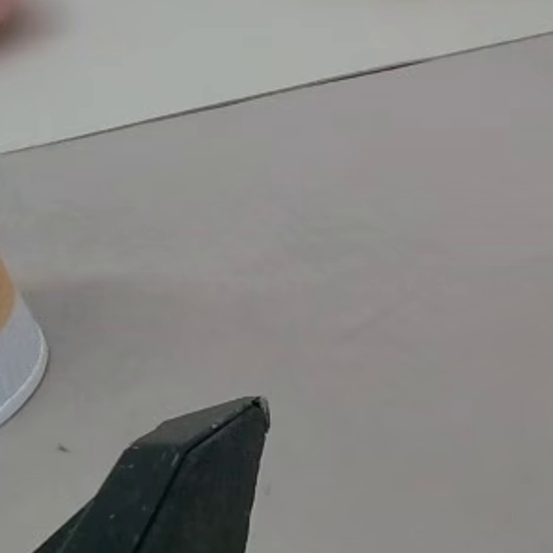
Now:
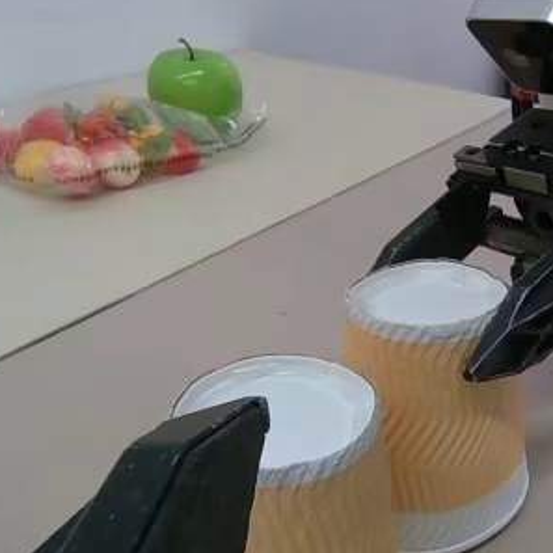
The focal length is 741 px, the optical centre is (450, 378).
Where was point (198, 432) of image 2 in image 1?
on the gripper
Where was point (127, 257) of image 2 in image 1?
[428, 32]
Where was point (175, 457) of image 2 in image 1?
on the gripper
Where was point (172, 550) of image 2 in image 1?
on the gripper
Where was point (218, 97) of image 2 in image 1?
out of view
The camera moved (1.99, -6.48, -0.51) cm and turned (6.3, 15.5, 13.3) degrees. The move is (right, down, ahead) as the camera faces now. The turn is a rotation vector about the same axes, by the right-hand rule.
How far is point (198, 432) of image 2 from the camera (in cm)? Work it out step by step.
In image 1: it moves with the camera, so can't triangulate
Depth: about 8.2 cm
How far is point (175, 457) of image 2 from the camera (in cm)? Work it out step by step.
In image 1: it moves with the camera, so can't triangulate
Depth: about 7.6 cm
